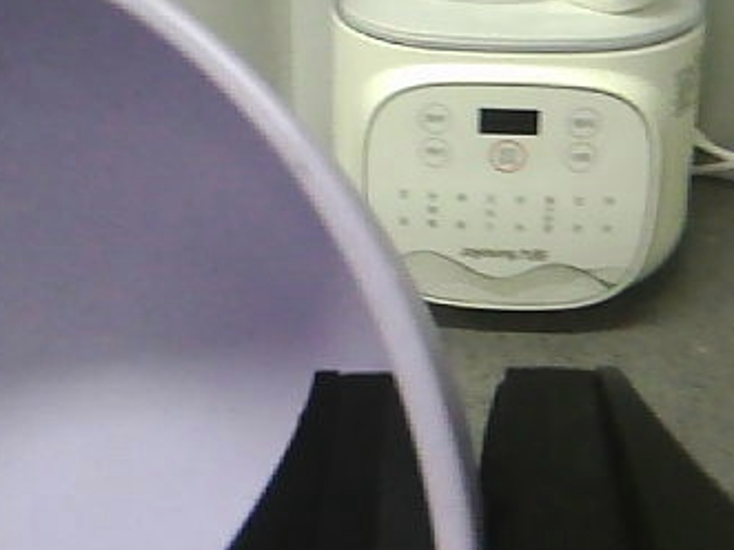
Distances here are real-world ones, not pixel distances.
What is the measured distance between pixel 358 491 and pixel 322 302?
0.157ft

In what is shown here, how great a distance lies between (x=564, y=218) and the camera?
556mm

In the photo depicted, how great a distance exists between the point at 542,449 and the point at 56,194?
81mm

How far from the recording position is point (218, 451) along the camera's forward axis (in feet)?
0.514

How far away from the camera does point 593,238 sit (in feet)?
1.840

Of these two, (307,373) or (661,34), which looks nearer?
(307,373)

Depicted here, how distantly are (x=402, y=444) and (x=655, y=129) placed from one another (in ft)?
1.518

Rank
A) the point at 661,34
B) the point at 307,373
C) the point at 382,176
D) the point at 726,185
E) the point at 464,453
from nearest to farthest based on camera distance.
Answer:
the point at 464,453 < the point at 307,373 < the point at 661,34 < the point at 382,176 < the point at 726,185

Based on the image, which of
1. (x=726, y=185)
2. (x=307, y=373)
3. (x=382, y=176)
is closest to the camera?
(x=307, y=373)

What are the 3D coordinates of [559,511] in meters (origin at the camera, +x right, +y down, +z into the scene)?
(0.016, 0.019, 0.092)

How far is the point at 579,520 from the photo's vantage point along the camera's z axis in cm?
9.1

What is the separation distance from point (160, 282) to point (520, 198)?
1.361ft

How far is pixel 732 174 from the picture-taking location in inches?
28.28

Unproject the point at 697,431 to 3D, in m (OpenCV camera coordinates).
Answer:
(0.160, 0.076, 0.534)

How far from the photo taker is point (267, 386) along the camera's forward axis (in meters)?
0.151

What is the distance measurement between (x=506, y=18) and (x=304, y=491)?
46.8 cm

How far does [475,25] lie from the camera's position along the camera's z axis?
20.89 inches

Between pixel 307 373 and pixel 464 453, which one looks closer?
pixel 464 453

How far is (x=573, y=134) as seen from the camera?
531mm

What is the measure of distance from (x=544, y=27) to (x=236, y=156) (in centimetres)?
42.2

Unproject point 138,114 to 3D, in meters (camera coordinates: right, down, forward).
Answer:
(-0.027, -0.019, 0.134)

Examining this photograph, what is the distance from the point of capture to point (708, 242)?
26.39 inches

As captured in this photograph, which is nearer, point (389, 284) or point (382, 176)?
point (389, 284)
